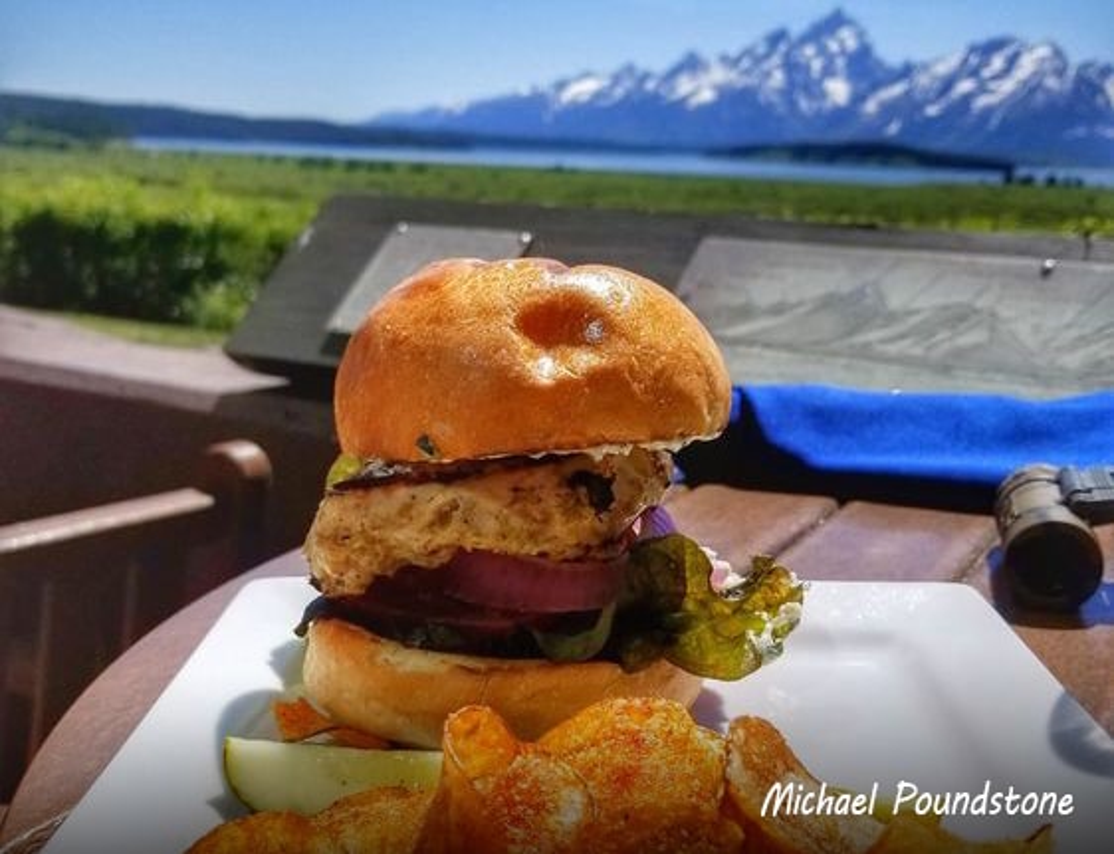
[request] How far from the camera would you say the point at (992, 664) is?
[reply] Somewhere near 565mm.
[request] I need to know: is the point at (980, 341) nearer the camera than the bottom bun at pixel (458, 682) is?
[reply] No
[request] Find the real distance, not the image one, between the cheeseburger sandwich at pixel (522, 508) and the bottom bun at pixel (458, 682).
[reply] Estimated: 50mm.
[request] Taking depth into account, what's the distance between the red onion slice at pixel (532, 581) and the grilled chicken patty at pixel (484, 516)?
[reply] roughly 23mm
[request] I need the actual distance from the point at (992, 664) to the point at (978, 686), not the on-screen one.
[reply] 13mm
